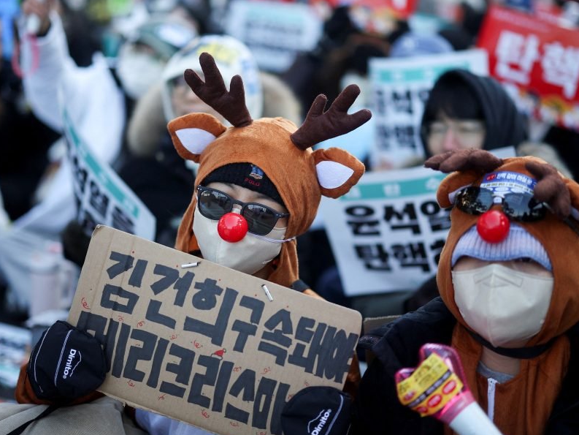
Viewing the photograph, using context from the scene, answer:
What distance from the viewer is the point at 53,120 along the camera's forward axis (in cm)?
619

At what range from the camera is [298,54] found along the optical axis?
7.81 m

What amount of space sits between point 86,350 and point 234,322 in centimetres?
41

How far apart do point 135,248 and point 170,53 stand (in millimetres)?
3866

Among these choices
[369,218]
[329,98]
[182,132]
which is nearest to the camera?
[182,132]

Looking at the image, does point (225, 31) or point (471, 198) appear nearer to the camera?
point (471, 198)

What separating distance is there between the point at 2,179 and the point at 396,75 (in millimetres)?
3428

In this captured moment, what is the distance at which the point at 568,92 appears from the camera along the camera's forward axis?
6.12 metres

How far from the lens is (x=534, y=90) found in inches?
246

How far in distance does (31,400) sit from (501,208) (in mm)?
1473

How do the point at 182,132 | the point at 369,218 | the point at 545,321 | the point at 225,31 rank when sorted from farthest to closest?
the point at 225,31 > the point at 369,218 > the point at 182,132 > the point at 545,321

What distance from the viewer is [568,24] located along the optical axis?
698cm

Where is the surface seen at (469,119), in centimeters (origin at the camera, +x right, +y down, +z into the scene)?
(79, -43, 388)

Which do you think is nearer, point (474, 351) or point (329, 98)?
point (474, 351)

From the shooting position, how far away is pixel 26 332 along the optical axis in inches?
197

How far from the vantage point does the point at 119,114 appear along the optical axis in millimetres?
6193

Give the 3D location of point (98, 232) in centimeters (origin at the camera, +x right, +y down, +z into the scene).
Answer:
(-55, 4, 255)

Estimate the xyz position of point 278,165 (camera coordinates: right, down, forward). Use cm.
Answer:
(-3, -15, 262)

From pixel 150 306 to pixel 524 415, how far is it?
1076 millimetres

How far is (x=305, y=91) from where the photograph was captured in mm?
6987

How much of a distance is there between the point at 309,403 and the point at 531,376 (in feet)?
1.96

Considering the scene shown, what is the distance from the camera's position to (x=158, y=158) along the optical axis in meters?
4.34

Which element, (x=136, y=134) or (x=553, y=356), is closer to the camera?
(x=553, y=356)
